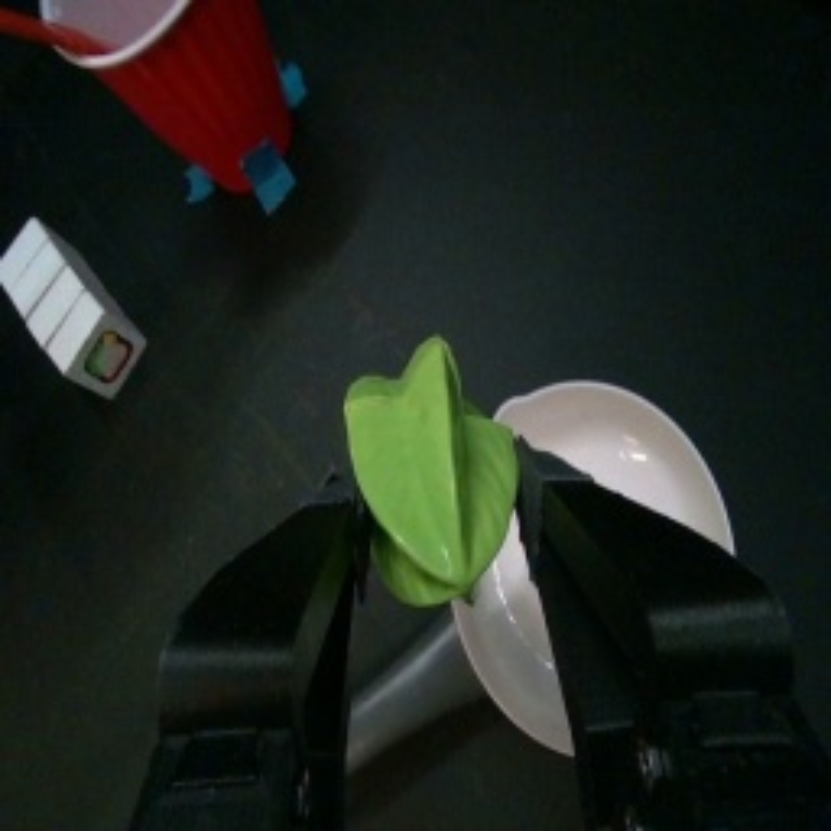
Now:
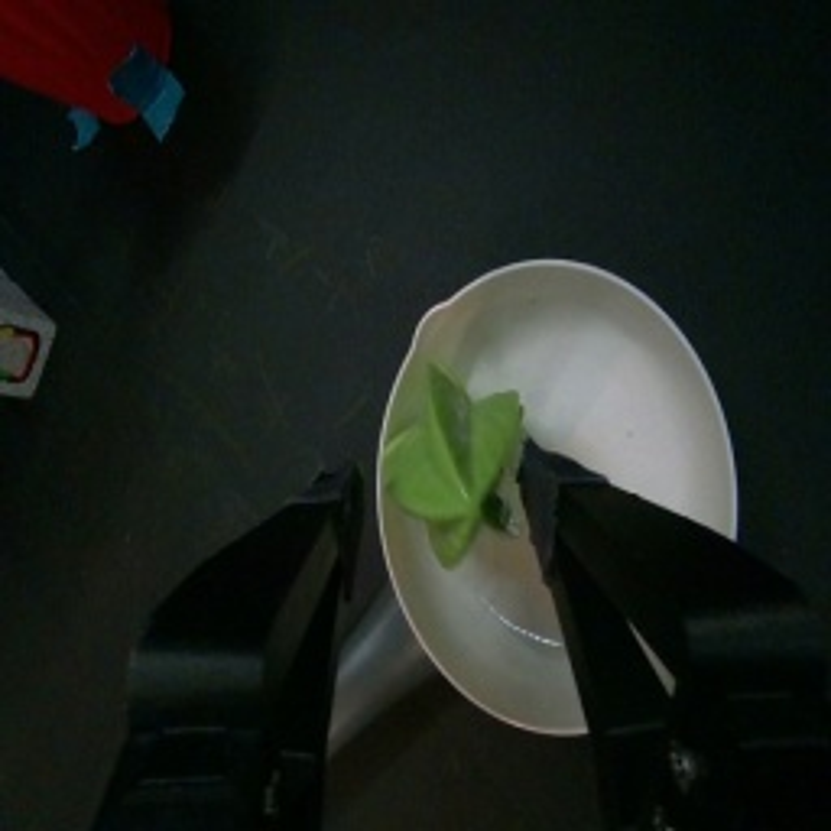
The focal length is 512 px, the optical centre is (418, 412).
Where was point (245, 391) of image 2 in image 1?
[320, 433]
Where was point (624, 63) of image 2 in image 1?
[658, 251]
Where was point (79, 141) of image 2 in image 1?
[193, 195]
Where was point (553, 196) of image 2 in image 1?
[598, 334]
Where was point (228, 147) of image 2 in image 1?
[328, 234]
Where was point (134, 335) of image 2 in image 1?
[221, 367]
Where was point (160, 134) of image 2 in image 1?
[268, 209]
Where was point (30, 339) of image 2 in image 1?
[125, 348]
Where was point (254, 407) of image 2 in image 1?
[328, 448]
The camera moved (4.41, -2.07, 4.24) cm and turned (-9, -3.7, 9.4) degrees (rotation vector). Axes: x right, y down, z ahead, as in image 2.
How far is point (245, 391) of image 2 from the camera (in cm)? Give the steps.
In image 1: (320, 433)
Lens distortion: small
With the camera's turn undone = (320, 433) rotated by (9, 3.7, -9.4) degrees = (352, 366)
Parallax in x = 352 − 245 = 107 px
Pixels from centre = 352 − 418 = -66 px
Depth = (focal length × move right − pixels from centre × move ahead) / parallax = (512 × 4.41 − (-66) × 4.24) / 107 = (2257.92 − (-279.84)) / 107 = 2537.76 / 107 = 23.7 cm
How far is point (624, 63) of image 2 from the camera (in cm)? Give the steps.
In image 1: (658, 251)
Lens distortion: small, but non-square pixels can throw off triangulation
Depth by eye ≈ 19.2 cm
